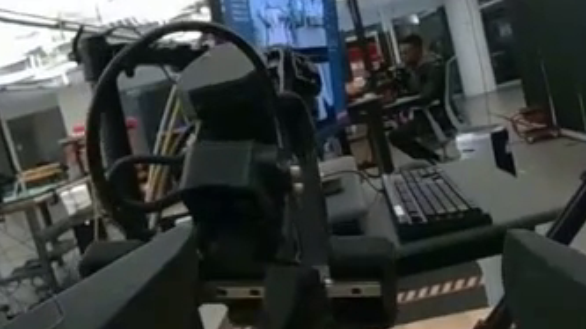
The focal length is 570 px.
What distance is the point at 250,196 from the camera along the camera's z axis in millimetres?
318

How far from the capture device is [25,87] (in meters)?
4.88

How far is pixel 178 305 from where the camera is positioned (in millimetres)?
93

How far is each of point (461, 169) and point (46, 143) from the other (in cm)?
446.7

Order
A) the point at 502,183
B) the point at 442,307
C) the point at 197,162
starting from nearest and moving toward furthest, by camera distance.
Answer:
the point at 197,162 → the point at 442,307 → the point at 502,183

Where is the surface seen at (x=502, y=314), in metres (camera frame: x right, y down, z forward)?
(0.227, 0.162, 0.616)

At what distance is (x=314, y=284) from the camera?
314mm

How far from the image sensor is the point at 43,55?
490.2 centimetres

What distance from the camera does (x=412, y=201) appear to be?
3.541 feet

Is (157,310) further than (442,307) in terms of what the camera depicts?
No

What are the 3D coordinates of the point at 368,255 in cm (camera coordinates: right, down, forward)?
(4.2, 5.1, 31.9)

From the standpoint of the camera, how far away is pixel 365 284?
1.079 feet

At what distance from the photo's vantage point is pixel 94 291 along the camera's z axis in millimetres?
77

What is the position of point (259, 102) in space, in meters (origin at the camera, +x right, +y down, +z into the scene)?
(-0.021, -0.040, 0.366)

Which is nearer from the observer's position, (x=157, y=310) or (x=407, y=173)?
(x=157, y=310)

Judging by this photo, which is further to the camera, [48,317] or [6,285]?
[6,285]

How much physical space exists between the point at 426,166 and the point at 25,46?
4.46 m

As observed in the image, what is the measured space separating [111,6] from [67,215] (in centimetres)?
174.1

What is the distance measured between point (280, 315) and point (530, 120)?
199.43 inches

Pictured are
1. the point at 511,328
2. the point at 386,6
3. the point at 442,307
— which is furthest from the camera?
the point at 386,6

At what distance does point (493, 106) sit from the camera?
16.124ft

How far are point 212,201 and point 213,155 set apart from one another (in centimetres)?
2.9

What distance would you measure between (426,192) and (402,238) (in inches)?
7.29
